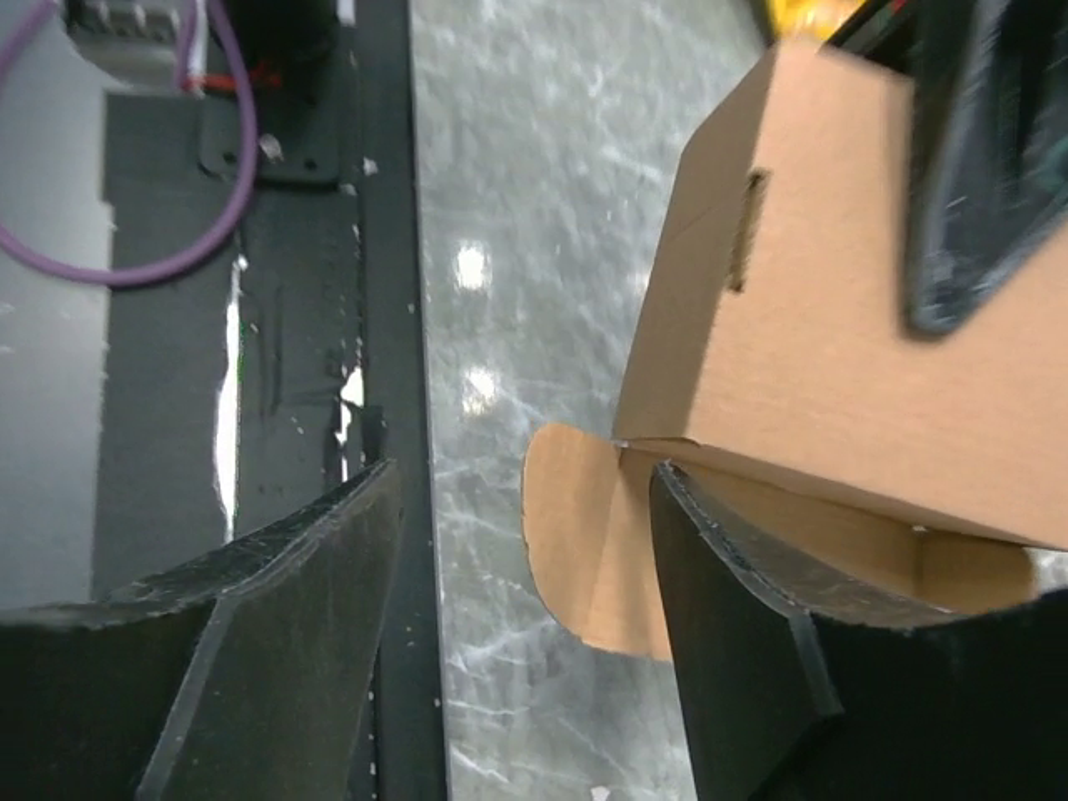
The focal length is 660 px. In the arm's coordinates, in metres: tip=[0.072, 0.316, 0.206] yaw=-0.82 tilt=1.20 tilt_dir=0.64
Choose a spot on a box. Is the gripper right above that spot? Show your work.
Box: at (903, 458)
Where the gripper would land: (431, 549)
Offset right in the image ≈ 0.088 m
Offset up in the image ≈ 0.006 m
Image right, in the arm's axes = (cos(yaw), sin(yaw)) = (cos(-0.82), sin(-0.82)) = (0.682, -0.731)
Image up, in the arm's axes = (-sin(yaw), cos(yaw)) = (0.731, 0.682)
Move = offset right × image right + offset up × image up = 0.088 × (0.682, -0.731) + 0.006 × (0.731, 0.682) = (0.064, -0.060) m
Goal = tip + move = (0.072, 0.316) + (0.064, -0.060) = (0.136, 0.256) m
Length of the move = √(0.064² + (-0.060)²) = 0.088 m
Lined up (within 0.02 m)? 0.088 ≥ 0.02, so no
